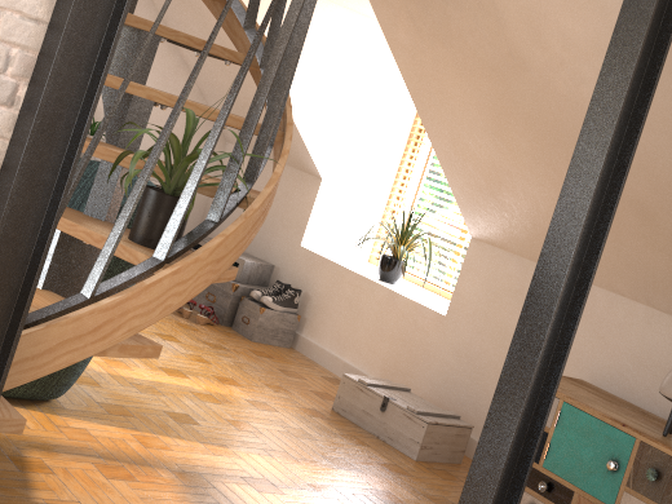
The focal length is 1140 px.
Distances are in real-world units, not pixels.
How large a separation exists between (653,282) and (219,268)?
8.74ft

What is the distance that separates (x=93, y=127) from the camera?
24.9 ft

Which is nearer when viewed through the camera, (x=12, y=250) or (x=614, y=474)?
(x=12, y=250)

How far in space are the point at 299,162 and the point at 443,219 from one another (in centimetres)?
105

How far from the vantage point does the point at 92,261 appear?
12.2 ft

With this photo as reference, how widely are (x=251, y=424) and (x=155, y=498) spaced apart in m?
1.35

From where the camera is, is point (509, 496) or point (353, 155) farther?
point (353, 155)

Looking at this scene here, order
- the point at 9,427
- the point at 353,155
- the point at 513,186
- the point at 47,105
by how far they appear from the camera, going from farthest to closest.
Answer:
the point at 353,155, the point at 513,186, the point at 9,427, the point at 47,105

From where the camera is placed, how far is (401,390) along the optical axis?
625 cm

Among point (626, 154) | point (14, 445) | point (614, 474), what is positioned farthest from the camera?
point (614, 474)

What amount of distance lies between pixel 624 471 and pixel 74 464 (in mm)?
2196

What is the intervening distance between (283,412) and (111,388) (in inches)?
38.5

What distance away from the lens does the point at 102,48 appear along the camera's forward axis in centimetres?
265

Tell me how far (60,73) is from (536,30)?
8.70 ft

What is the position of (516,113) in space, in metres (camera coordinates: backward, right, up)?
(-5.29, 0.83, 0.64)

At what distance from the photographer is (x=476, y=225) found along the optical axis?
6347 mm

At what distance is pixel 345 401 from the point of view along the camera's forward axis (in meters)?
6.14

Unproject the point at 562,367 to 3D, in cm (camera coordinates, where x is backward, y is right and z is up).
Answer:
(-388, 74, -37)

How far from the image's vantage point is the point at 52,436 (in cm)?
430

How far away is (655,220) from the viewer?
16.5 feet

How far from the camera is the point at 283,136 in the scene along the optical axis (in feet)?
13.0

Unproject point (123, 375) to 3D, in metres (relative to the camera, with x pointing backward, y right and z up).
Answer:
(-5.45, -1.00, -0.57)

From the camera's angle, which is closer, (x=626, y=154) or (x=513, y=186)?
(x=626, y=154)
